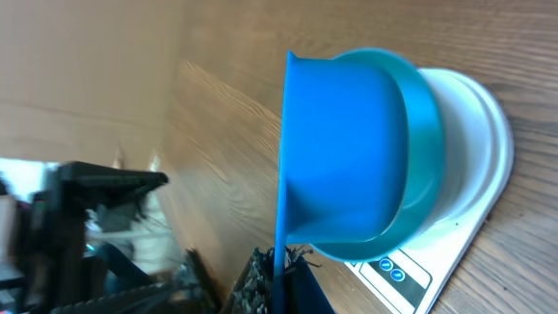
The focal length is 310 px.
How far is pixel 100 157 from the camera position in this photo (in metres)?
0.954

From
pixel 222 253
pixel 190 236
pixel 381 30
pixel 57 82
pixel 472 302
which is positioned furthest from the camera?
pixel 57 82

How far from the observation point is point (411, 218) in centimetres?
20.4

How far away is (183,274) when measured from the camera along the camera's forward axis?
0.683 m

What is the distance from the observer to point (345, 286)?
361mm

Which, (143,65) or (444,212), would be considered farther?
(143,65)

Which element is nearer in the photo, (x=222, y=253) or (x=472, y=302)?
(x=472, y=302)

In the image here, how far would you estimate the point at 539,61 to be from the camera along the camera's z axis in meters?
0.235

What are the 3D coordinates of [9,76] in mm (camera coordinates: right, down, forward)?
(-649, -194, 758)

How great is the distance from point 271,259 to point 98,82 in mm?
938

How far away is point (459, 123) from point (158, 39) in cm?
84.8

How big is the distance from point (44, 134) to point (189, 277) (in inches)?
23.06

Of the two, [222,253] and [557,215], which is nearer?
[557,215]

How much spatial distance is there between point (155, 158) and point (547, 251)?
1002 mm

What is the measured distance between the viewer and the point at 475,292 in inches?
9.99

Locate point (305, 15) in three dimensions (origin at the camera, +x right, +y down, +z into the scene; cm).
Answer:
(4.0, -21.6, 47.4)

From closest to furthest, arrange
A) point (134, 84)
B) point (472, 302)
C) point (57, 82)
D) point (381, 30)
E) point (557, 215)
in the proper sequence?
point (557, 215)
point (472, 302)
point (381, 30)
point (57, 82)
point (134, 84)

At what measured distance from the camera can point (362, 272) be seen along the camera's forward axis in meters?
0.327

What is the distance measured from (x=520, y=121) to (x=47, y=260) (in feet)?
1.253

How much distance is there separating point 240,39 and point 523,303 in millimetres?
596

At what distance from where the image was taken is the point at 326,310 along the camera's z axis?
0.060 metres

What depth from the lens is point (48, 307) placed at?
0.230m

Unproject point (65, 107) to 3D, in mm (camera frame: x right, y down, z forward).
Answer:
(-575, -134, 846)
